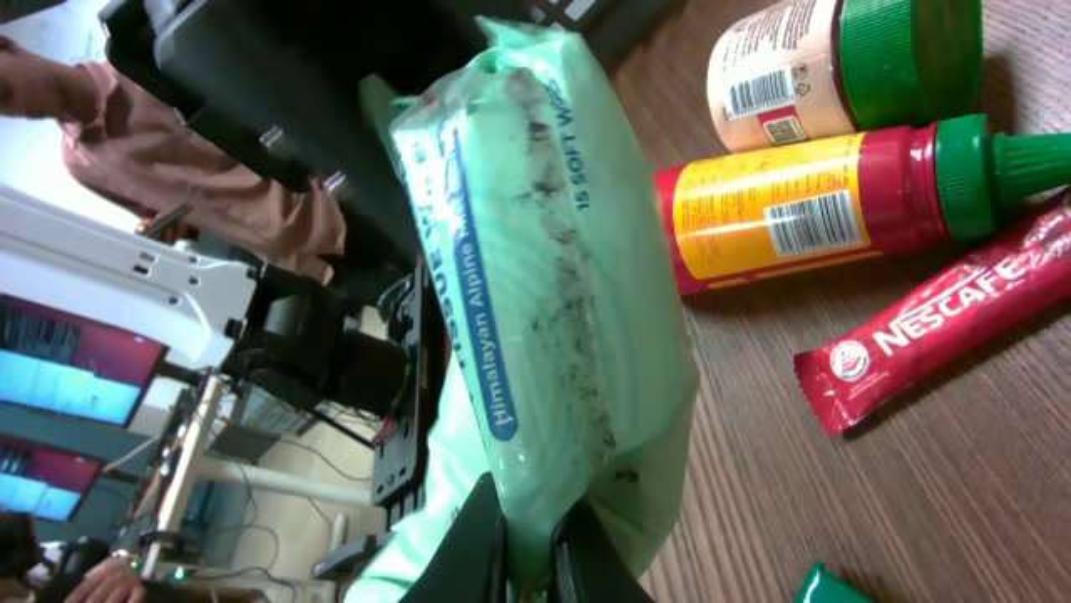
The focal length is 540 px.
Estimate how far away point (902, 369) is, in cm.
18.5
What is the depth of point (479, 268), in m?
0.07
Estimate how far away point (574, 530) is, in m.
0.07
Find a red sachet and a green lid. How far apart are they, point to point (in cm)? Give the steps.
Red sachet: at (1009, 278), depth ≈ 16.8 cm
Green lid: at (909, 39), depth ≈ 17.5 cm
Offset across the image ≈ 8.3 cm
Depth offset = 17.5 - 16.8 = 0.7 cm
Distance = sqrt(offset across the image^2 + depth offset^2) = sqrt(8.3^2 + 0.7^2) = 8.3 cm
